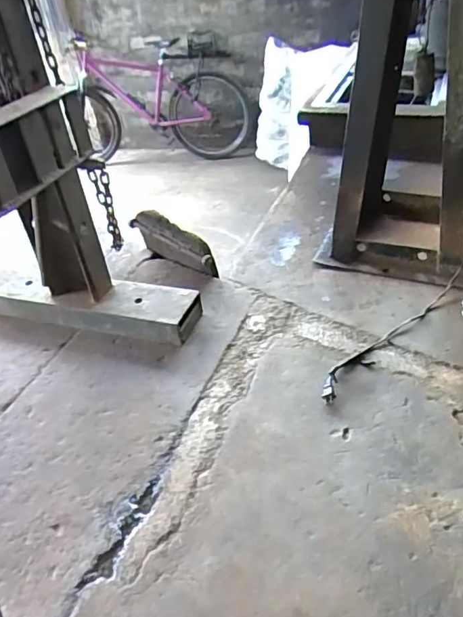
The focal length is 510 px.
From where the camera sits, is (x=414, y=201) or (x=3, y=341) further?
(x=414, y=201)

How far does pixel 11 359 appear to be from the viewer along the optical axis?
121.1 centimetres

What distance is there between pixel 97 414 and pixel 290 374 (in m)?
0.395

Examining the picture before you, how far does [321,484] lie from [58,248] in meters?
0.853

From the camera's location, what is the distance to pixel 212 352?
1137 millimetres

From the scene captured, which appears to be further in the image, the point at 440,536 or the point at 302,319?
the point at 302,319

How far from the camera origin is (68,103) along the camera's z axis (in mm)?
1038

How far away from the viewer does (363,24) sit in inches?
38.87

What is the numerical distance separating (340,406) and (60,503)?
0.521 metres

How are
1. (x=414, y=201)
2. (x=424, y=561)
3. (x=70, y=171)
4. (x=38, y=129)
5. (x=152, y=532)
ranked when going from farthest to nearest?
(x=414, y=201), (x=70, y=171), (x=38, y=129), (x=152, y=532), (x=424, y=561)

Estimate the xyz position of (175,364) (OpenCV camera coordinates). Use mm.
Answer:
(-120, 123, 1124)

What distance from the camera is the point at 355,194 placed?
1260 millimetres

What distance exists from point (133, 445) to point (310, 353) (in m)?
0.404

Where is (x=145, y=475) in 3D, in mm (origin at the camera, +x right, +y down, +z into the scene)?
(-151, 295, 913)

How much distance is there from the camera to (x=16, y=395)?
1110mm

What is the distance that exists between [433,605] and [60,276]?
3.674 ft

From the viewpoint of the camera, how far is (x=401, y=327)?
43.42 inches

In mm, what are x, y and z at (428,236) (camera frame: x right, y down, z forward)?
(575, -208, 1445)

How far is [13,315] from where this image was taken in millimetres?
1344

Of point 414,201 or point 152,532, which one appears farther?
point 414,201

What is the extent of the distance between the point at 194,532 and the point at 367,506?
275mm

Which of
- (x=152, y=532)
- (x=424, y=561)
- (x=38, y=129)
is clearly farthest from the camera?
(x=38, y=129)

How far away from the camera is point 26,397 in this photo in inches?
43.30
